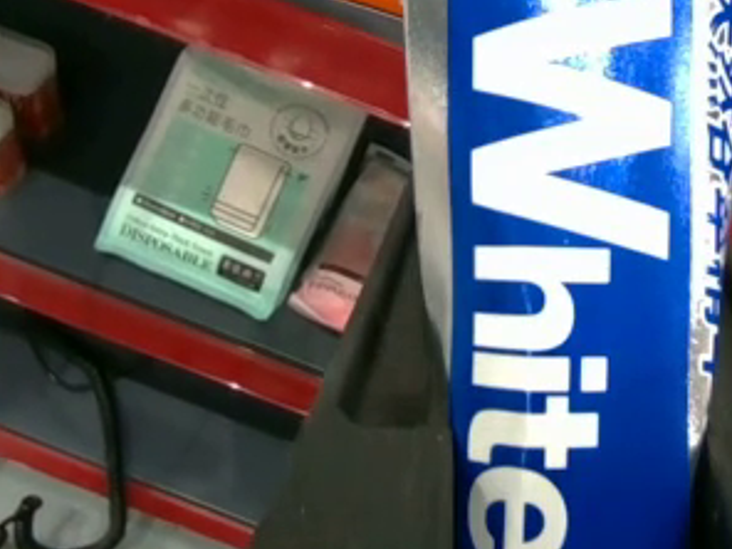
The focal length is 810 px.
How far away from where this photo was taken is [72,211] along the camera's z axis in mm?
833

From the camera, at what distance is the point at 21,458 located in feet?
3.66

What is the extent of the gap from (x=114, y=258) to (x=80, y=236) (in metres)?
0.04

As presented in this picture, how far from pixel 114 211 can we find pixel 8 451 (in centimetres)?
48.3

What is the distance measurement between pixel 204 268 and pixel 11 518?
0.53 metres

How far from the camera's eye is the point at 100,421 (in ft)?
3.60

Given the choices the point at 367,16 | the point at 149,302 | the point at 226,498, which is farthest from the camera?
the point at 226,498

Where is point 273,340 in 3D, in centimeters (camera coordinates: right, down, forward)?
(-8.3, 5.8, 77.4)

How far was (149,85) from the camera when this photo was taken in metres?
0.89

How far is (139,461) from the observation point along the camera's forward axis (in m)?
1.09

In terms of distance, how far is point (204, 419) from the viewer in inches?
43.91

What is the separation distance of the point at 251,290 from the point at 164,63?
0.30m

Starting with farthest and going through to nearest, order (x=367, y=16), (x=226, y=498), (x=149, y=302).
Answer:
1. (x=226, y=498)
2. (x=149, y=302)
3. (x=367, y=16)

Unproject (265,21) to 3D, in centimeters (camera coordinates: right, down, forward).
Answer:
(-5.0, -13.0, 41.8)

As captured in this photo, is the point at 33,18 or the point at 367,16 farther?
the point at 33,18

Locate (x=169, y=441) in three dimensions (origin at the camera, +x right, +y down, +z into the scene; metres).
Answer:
(-0.245, 0.209, 1.099)

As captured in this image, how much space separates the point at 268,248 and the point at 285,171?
0.236 feet

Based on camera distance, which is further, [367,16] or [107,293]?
[107,293]

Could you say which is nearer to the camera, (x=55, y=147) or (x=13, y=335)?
(x=55, y=147)

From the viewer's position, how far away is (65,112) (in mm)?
879

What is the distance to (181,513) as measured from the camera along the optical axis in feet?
3.56

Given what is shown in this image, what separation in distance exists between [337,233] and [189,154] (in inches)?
6.08

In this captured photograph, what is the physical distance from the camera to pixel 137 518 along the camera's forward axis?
1.14 m
